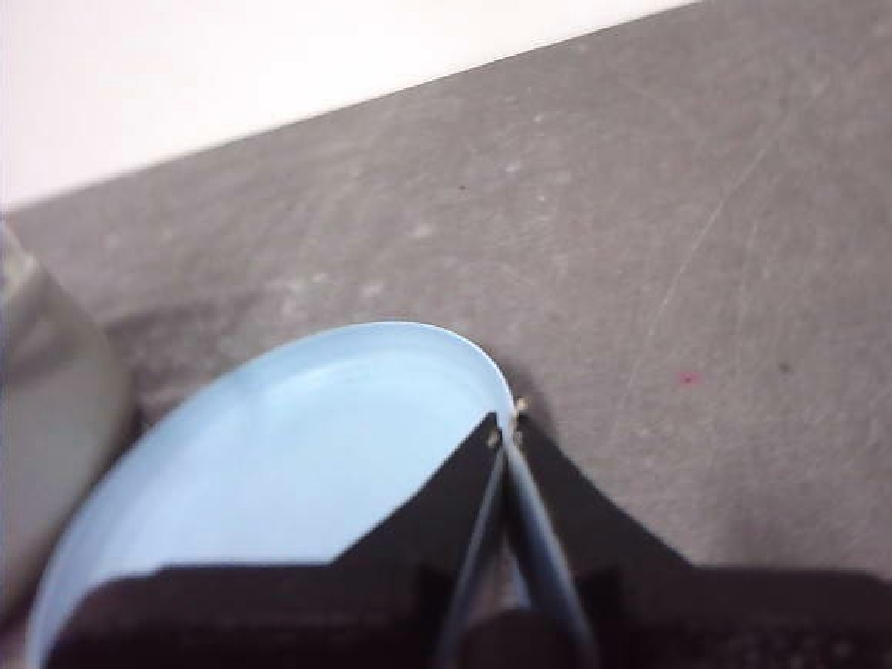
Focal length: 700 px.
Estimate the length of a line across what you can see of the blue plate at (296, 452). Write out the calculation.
Actual size ~ 19.9 cm
Edge pixels: (40, 585), (490, 360)
Size in the image = sqrt((490 - 40)**2 + (585 - 360)**2) = 503 px
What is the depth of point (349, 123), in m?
0.719
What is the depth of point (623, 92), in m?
0.552
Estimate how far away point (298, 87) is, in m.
0.769
